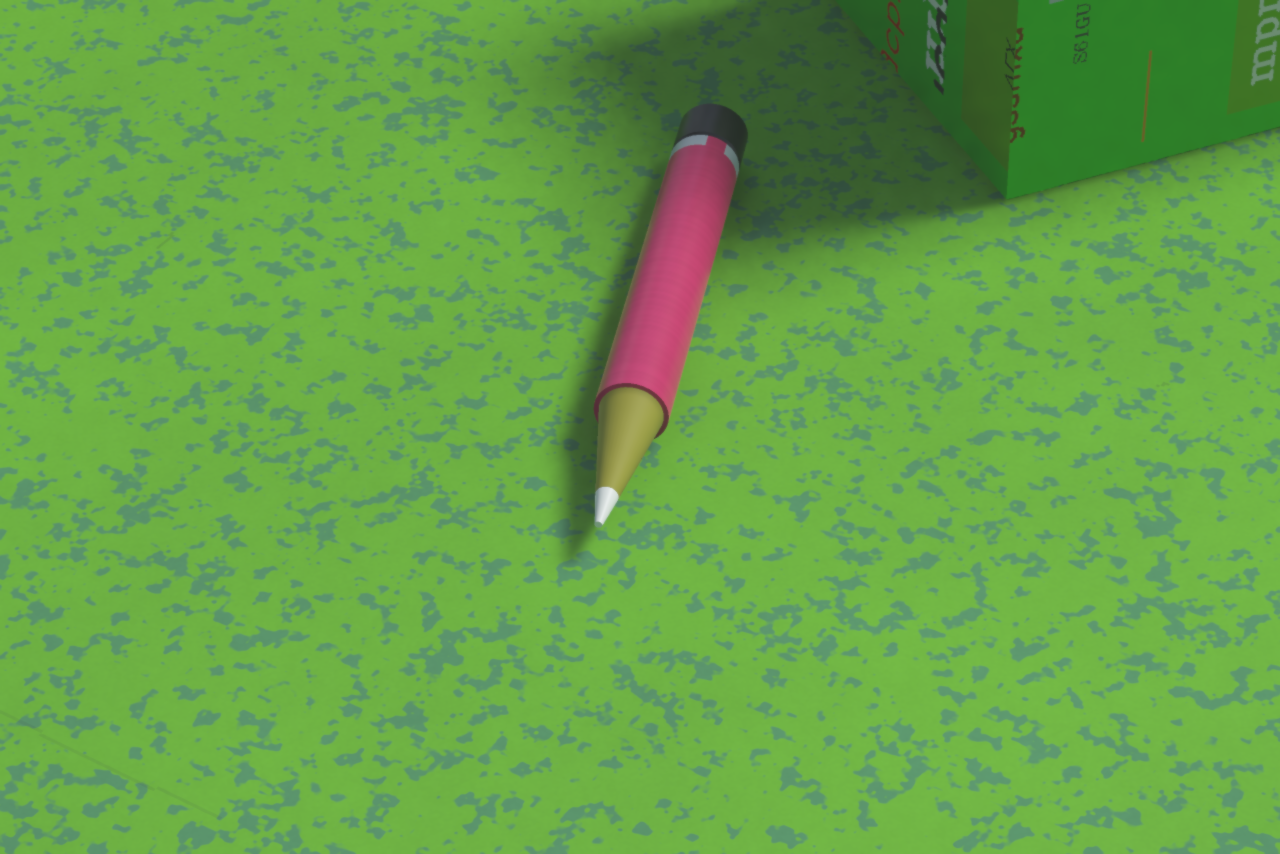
What's the spatial distance between the marker at (665, 296) and point (431, 186) (mm)?
~60 millimetres
In this picture, how far from the camera is point (1170, 68) (mm)?
~598 millimetres
How much is the distance from point (1170, 68) to point (57, 572) (mm)?
~197 millimetres
